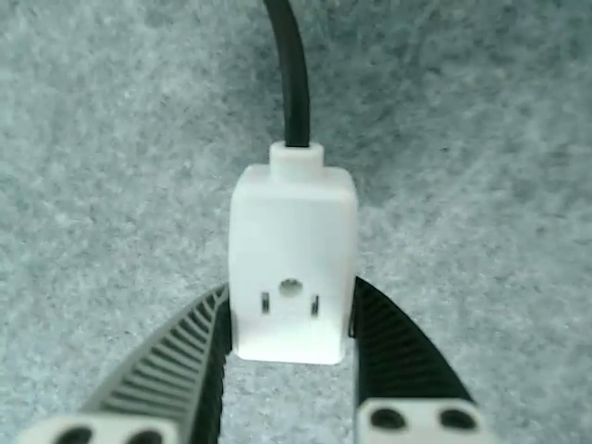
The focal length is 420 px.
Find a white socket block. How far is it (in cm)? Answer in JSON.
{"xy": [292, 242], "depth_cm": 10.3}
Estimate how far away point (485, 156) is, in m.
0.148
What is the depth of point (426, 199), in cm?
15.6
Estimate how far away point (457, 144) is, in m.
0.148
